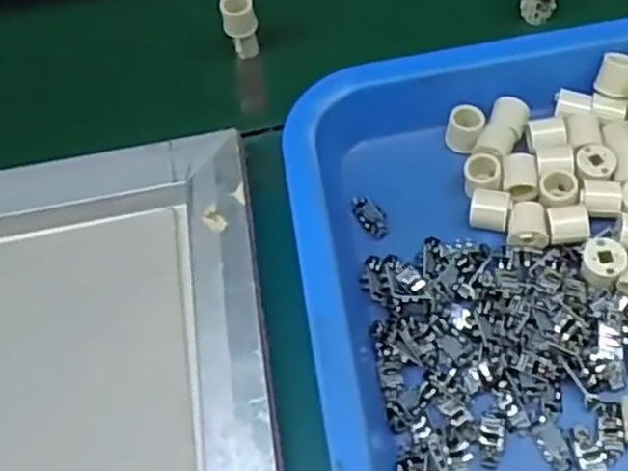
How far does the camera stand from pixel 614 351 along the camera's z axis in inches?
12.73

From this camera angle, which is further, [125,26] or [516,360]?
[125,26]

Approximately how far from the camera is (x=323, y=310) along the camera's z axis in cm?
32.6

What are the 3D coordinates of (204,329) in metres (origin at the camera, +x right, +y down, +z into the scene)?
(-0.050, 0.043, 0.347)

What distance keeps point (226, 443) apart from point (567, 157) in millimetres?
216

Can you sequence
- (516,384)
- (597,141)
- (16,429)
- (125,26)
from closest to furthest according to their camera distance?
1. (516,384)
2. (597,141)
3. (16,429)
4. (125,26)

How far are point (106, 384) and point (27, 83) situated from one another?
10.18 inches

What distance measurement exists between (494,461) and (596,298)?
0.289ft

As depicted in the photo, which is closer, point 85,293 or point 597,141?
point 597,141

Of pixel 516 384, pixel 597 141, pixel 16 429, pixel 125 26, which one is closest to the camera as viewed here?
pixel 516 384

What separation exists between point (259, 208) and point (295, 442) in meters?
0.126

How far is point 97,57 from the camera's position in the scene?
0.657m

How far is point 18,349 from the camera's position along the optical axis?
0.465m

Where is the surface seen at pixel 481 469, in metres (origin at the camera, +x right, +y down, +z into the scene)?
(0.072, 0.100, 0.317)

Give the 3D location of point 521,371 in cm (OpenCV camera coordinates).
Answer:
(9.3, 6.0, 32.5)

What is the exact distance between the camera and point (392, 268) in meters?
0.363

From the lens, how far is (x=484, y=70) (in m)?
0.390

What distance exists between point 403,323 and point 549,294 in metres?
0.070

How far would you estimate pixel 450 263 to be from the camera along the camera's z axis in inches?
14.03

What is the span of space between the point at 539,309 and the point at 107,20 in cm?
52.0

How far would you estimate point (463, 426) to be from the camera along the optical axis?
12.81 inches

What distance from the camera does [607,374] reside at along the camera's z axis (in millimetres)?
322

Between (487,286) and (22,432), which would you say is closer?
(487,286)
